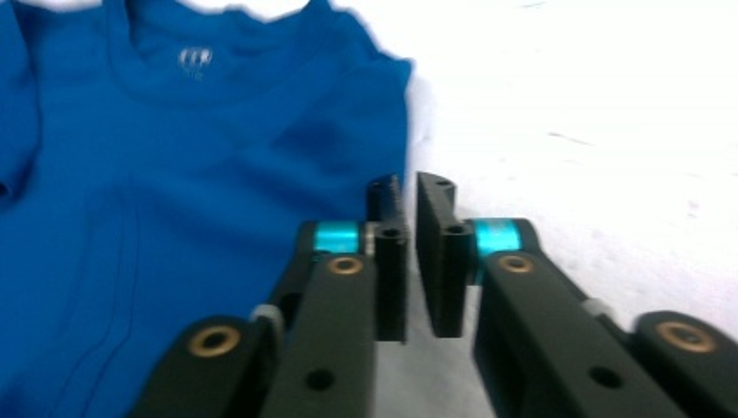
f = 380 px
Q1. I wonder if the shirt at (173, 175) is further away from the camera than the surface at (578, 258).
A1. Yes.

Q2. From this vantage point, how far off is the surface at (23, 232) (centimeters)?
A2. 14.3 centimeters.

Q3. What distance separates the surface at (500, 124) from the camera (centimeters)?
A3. 13.6 centimeters.

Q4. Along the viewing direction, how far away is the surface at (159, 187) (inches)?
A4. 5.6 inches.

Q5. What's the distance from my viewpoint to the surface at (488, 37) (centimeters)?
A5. 15.9 centimeters.

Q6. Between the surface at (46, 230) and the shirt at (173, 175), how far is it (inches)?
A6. 2.0 inches.

